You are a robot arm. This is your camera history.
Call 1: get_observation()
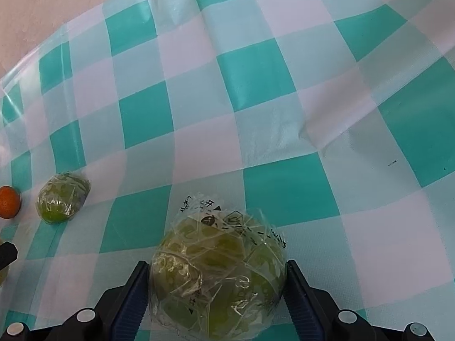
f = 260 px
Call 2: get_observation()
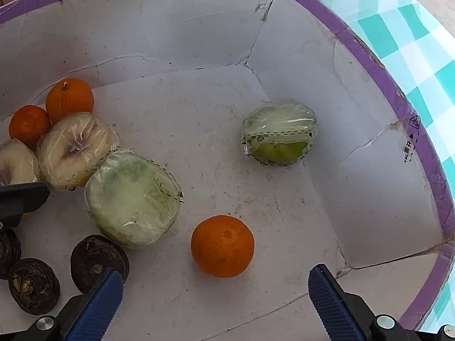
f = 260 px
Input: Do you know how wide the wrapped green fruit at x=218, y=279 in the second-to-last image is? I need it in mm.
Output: 56
